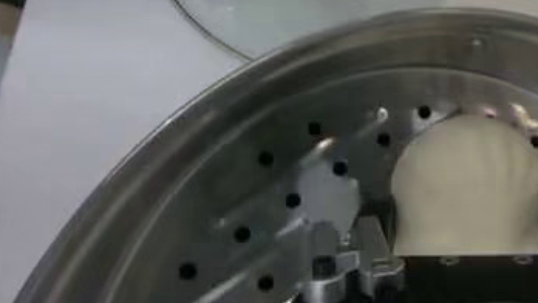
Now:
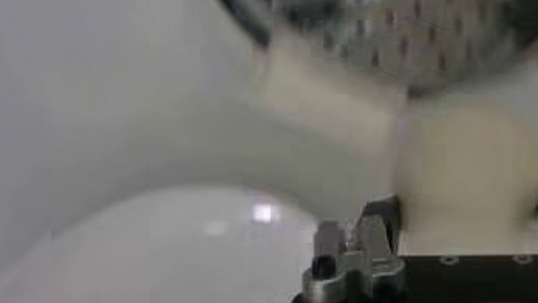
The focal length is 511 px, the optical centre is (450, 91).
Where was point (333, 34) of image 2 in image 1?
out of view
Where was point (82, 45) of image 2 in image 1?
out of view
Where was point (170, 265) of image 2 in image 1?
out of view
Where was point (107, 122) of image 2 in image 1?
out of view
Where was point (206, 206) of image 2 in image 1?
out of view
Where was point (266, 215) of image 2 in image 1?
out of view
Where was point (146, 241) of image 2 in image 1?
out of view
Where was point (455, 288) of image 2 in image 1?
on the gripper
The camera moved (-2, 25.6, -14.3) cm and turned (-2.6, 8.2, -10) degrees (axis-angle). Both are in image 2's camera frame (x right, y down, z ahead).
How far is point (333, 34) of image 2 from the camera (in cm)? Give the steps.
Match in image 1: out of view, so can't triangulate
Depth by eye ≈ 35.3 cm
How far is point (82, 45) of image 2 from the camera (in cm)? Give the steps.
Match in image 1: out of view, so can't triangulate
Depth by eye ≈ 40.8 cm
